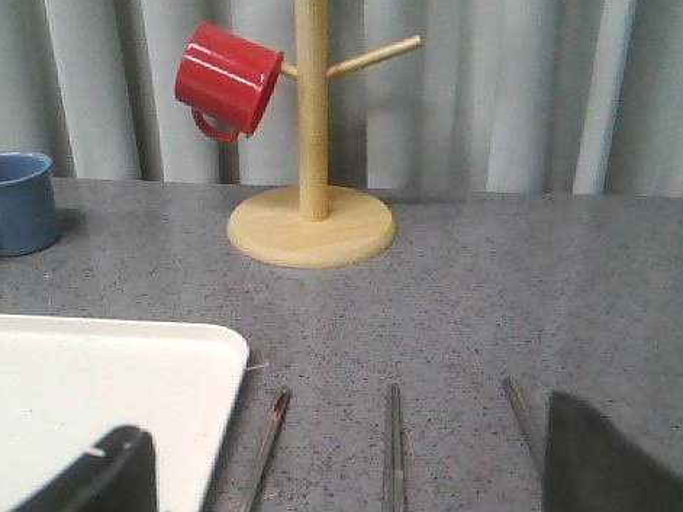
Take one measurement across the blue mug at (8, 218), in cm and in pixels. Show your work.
Physical size ~ 9.1 cm
Endpoints: (0, 153), (14, 255)
Size in the image = sqrt((14 - 0)**2 + (255 - 153)**2) = 103 px
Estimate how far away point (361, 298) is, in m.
0.54
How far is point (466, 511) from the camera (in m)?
0.36
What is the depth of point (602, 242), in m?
0.61
